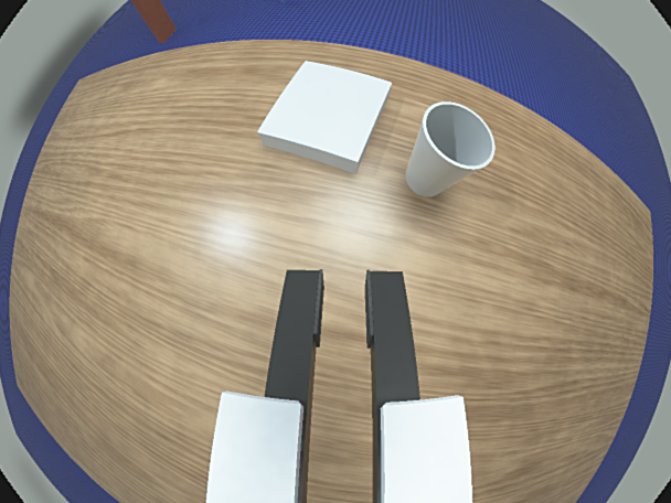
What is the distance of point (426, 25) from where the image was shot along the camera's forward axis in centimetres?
112.3

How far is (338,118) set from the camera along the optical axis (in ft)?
0.943

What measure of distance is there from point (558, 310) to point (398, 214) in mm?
322

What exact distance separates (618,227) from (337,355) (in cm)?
67.5

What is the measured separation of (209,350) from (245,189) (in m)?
0.223

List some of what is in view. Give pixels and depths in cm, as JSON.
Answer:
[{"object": "cup", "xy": [454, 142], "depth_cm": 25.5}, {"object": "box", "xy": [327, 115], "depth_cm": 28.8}]

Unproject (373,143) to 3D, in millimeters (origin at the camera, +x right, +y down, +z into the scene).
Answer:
(52, -149, 321)

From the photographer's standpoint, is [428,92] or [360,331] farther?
[428,92]

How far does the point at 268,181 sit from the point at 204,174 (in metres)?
0.104

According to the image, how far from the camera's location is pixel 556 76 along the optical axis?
1.099m

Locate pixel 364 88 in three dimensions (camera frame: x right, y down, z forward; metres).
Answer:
(0.040, -0.226, 0.294)

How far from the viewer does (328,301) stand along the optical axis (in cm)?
29.5

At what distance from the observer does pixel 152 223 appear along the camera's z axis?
0.311m

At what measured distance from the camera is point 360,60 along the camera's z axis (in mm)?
344

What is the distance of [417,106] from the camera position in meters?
0.330

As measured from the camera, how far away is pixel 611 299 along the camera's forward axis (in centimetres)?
28.3

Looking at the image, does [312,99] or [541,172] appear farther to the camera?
[541,172]

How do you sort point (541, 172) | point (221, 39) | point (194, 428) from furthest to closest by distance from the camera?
point (221, 39), point (541, 172), point (194, 428)
